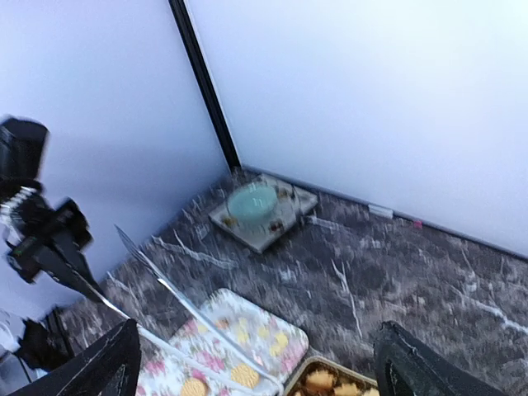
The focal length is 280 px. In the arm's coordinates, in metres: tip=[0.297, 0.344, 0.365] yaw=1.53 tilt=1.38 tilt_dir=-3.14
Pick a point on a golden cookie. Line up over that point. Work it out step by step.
Golden cookie: pixel (242, 374)
Going straight down, the gripper lands: below the picture
Gap right in the picture ≈ -0.104 m
Gap up in the picture ≈ 0.098 m
Picture right, in the arm's axes = (cos(yaw), sin(yaw)) = (cos(1.53), sin(1.53)) = (0.041, 0.999)
Picture up, in the arm's axes = (-sin(yaw), cos(yaw)) = (-0.999, 0.041)
Move = gap right × picture right + gap up × picture up = -0.104 × (0.041, 0.999) + 0.098 × (-0.999, 0.041) = (-0.102, -0.100) m
New position = tip + move = (0.297, 0.344) + (-0.102, -0.100) = (0.195, 0.244) m
Distance to move = √((-0.102)² + (-0.100)²) = 0.143 m
Lined up to begin with (within 0.02 m)? 0.143 ≥ 0.02, so no
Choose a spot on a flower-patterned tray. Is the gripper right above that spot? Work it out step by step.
Flower-patterned tray: pixel (277, 344)
Going straight down, the gripper lands: below the picture
Gap right in the picture ≈ -0.049 m
Gap up in the picture ≈ 0.152 m
Picture right, in the arm's axes = (cos(yaw), sin(yaw)) = (cos(1.53), sin(1.53)) = (0.041, 0.999)
Picture up, in the arm's axes = (-sin(yaw), cos(yaw)) = (-0.999, 0.041)
Move = gap right × picture right + gap up × picture up = -0.049 × (0.041, 0.999) + 0.152 × (-0.999, 0.041) = (-0.154, -0.043) m
New position = tip + move = (0.297, 0.344) + (-0.154, -0.043) = (0.143, 0.301) m
Distance to move = √((-0.154)² + (-0.043)²) = 0.160 m
Lined up (within 0.02 m)? 0.160 ≥ 0.02, so no
